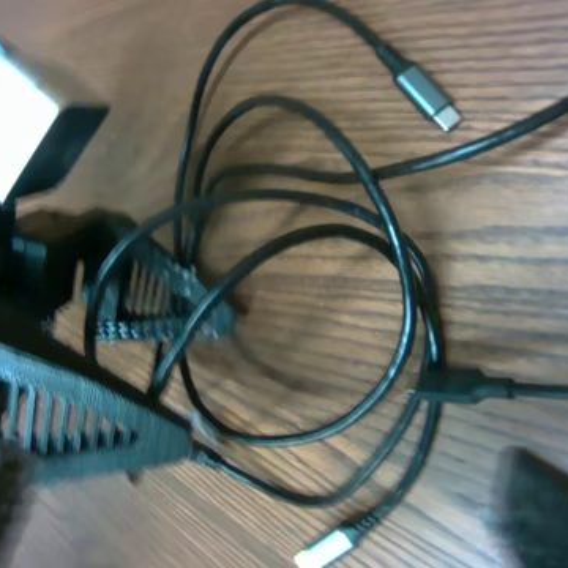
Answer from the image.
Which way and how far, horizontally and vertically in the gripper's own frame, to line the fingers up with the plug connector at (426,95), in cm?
It's 6 cm right and 6 cm up in the gripper's frame.
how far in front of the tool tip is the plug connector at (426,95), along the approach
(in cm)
The plug connector at (426,95): 13 cm.
